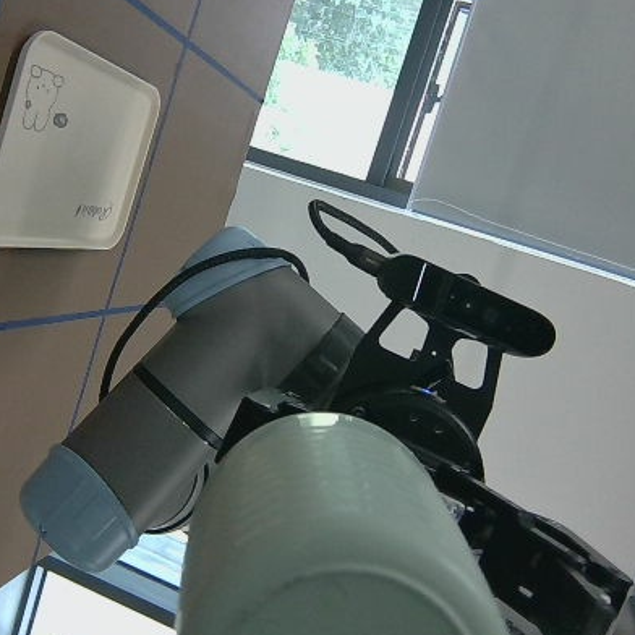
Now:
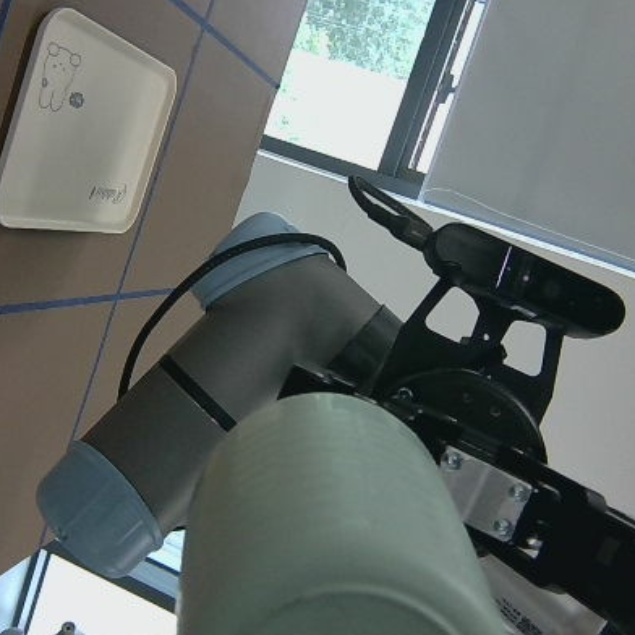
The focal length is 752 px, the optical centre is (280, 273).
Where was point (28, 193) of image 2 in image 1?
[14, 212]
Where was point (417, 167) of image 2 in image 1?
[405, 177]
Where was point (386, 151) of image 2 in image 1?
[374, 161]
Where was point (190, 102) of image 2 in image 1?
[174, 119]
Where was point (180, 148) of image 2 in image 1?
[165, 164]
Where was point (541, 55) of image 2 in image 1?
[524, 64]
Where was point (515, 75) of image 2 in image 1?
[499, 84]
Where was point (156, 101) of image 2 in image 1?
[140, 118]
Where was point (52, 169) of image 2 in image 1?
[38, 188]
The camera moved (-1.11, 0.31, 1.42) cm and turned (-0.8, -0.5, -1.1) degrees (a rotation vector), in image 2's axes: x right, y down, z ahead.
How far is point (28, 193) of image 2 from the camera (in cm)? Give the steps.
Same point in image 1: (14, 212)
Lens distortion: small
Corrected for the turn = (14, 212) rotated by (0.8, 0.5, 1.1) degrees = (22, 197)
Disparity in x = 22 - 28 = -6 px, too small to triangulate
Depth by eye ≈ 77.5 cm
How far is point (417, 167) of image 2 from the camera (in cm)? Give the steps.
Same point in image 1: (405, 177)
Lens distortion: small
Corrected for the turn = (405, 177) rotated by (0.8, 0.5, 1.1) degrees = (414, 169)
Disparity in x = 414 - 417 = -3 px, too small to triangulate
Depth by eye ≈ 268.8 cm
